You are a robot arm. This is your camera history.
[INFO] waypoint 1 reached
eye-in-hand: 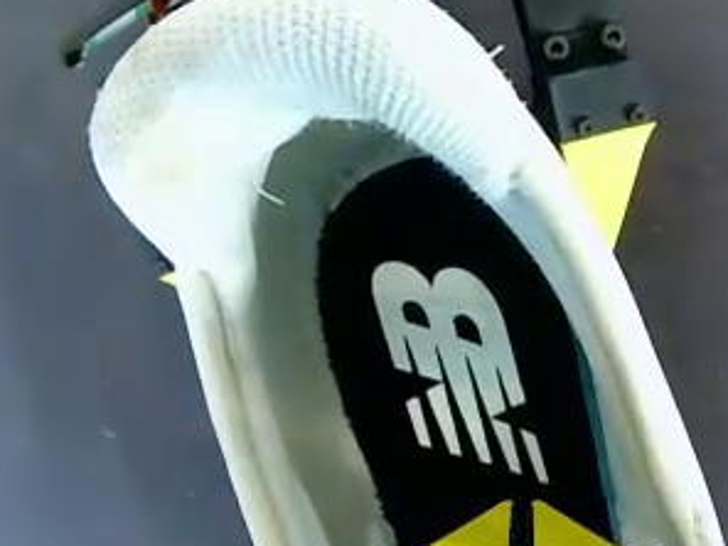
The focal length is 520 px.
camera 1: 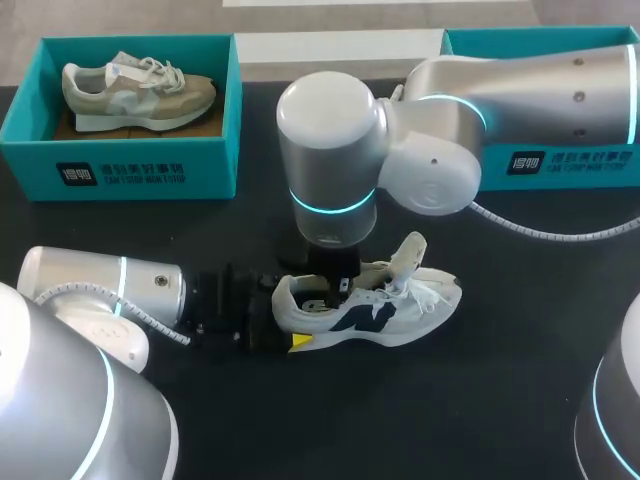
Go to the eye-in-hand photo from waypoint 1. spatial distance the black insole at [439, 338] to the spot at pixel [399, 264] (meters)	0.018
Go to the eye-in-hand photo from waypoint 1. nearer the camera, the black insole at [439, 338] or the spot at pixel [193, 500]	black insole at [439, 338]
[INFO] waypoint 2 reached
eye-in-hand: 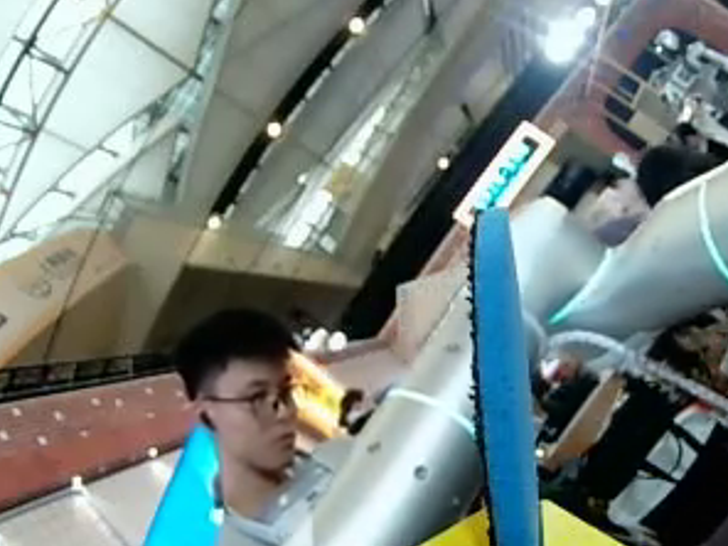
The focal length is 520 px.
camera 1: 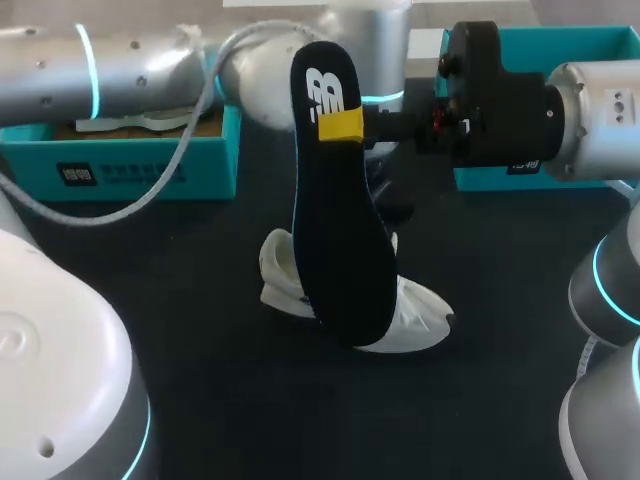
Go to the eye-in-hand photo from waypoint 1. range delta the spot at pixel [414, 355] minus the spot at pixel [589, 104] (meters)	0.022
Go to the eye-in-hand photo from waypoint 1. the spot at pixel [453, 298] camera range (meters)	0.107
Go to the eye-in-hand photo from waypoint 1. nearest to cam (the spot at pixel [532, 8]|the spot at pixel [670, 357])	spot at pixel [532, 8]
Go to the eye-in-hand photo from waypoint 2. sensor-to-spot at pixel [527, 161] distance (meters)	6.540
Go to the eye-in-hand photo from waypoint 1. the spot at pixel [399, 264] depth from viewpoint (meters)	0.110
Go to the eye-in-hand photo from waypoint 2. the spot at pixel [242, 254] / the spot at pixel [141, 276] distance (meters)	1.446
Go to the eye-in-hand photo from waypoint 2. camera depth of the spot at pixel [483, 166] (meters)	6.851
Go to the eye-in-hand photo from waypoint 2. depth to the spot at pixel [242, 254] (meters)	6.383
